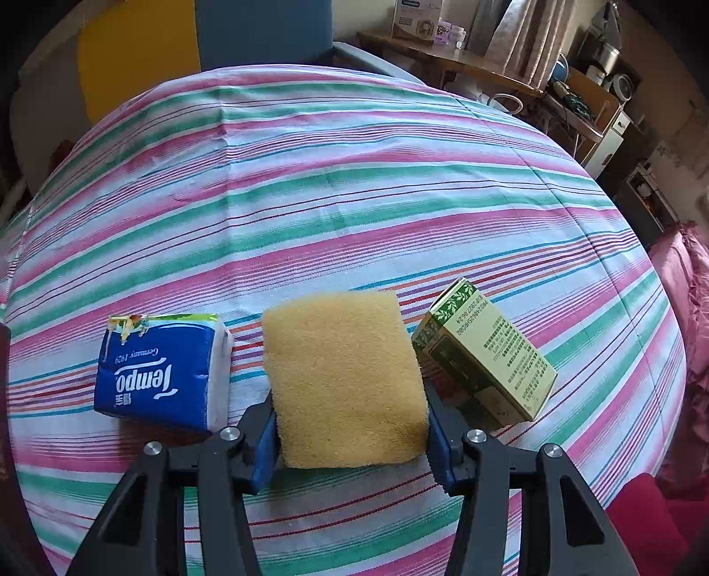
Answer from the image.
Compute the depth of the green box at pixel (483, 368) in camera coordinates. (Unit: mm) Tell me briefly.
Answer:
103 mm.
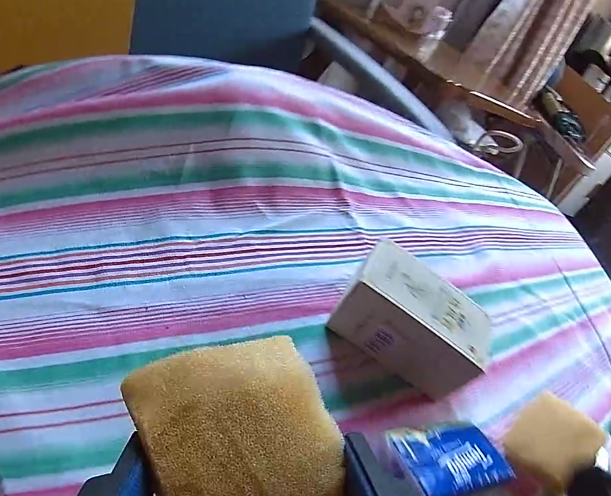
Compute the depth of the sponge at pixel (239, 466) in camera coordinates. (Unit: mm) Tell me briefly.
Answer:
94 mm.
